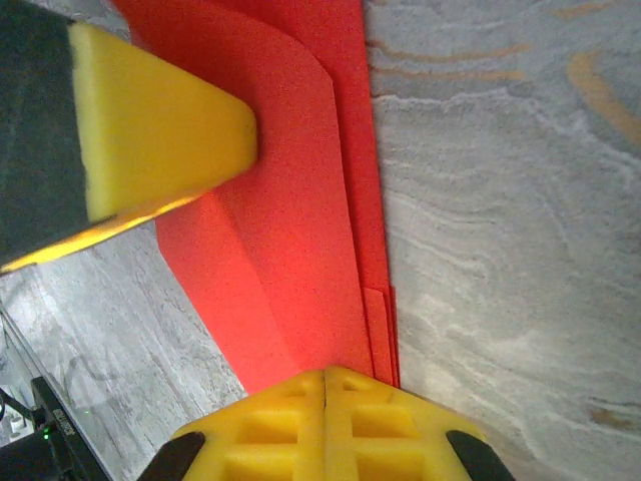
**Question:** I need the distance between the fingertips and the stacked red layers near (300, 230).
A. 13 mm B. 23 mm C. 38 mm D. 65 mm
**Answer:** C

